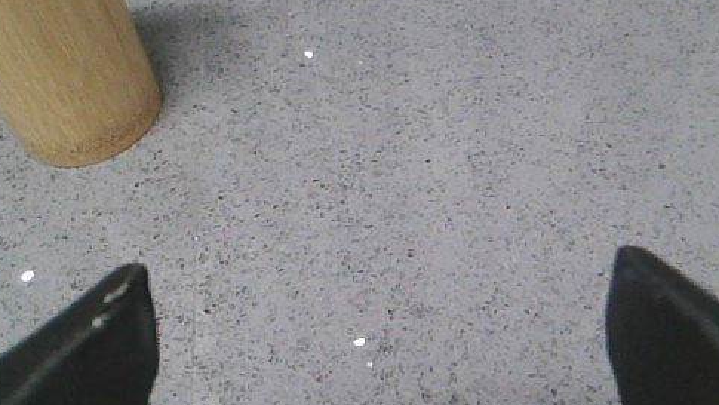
> To back off from the bamboo cylinder at [33, 15], should the gripper head right or left in the camera's view?
right
> Were the bamboo cylinder at [33, 15] moved across to the gripper's other side, would it appear right of the gripper in the image?
yes
